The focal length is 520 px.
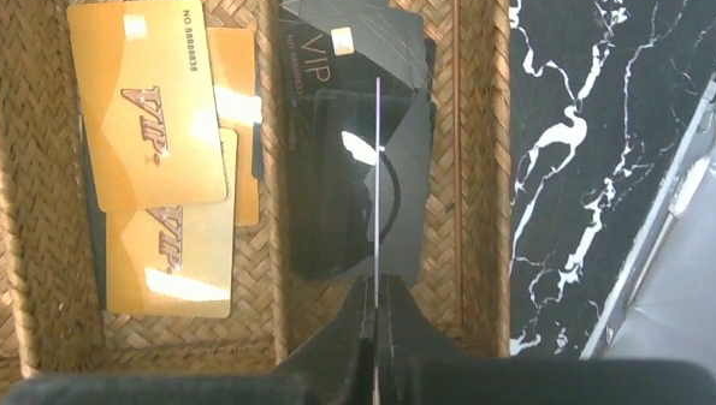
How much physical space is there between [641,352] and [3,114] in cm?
31.1

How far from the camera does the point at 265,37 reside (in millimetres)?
171

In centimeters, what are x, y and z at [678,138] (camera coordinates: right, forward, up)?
(16.2, 25.4, 3.2)

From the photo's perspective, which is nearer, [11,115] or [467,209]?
[11,115]

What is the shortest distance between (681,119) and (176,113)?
240mm

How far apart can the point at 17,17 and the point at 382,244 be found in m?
0.162

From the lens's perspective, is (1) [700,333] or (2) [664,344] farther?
(2) [664,344]

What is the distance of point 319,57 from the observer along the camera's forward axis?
0.227m

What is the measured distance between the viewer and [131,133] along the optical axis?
225mm

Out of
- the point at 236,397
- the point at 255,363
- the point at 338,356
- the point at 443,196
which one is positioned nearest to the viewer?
the point at 236,397

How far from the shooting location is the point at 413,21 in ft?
0.755

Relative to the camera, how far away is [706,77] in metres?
0.251

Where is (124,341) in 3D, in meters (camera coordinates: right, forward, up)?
(-0.106, 0.241, -0.064)

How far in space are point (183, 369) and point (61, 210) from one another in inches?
3.16

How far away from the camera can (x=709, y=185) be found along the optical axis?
0.930 ft

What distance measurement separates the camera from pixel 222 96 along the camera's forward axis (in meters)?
0.228

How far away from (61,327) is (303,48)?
146mm

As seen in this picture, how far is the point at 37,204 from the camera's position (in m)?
0.191

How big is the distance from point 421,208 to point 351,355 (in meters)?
0.160

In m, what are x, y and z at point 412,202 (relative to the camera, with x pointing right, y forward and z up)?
(0.025, 0.240, 0.000)

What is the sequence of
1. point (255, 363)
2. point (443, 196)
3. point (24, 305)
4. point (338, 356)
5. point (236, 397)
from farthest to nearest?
1. point (443, 196)
2. point (255, 363)
3. point (24, 305)
4. point (338, 356)
5. point (236, 397)

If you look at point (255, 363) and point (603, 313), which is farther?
point (603, 313)

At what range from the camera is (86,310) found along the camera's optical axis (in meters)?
0.225
